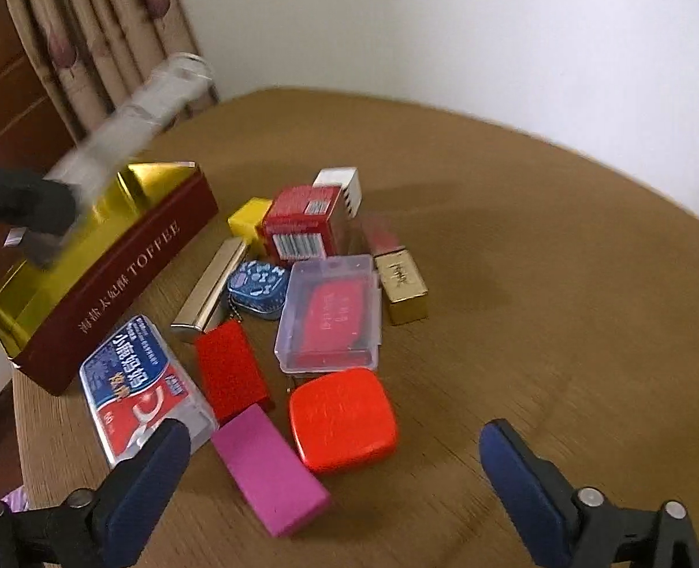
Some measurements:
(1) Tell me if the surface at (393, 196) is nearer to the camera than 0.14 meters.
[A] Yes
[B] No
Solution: [B] No
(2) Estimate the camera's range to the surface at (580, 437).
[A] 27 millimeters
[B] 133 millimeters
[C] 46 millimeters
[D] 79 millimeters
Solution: [B] 133 millimeters
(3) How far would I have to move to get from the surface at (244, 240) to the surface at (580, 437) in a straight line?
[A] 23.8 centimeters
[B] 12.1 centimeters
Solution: [A] 23.8 centimeters
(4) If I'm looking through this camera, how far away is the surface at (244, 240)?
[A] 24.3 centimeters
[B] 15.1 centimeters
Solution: [A] 24.3 centimeters
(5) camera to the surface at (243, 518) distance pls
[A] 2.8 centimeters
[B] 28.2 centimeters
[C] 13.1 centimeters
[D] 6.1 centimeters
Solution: [C] 13.1 centimeters
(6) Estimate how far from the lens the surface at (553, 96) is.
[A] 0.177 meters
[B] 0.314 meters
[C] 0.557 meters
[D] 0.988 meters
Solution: [B] 0.314 meters
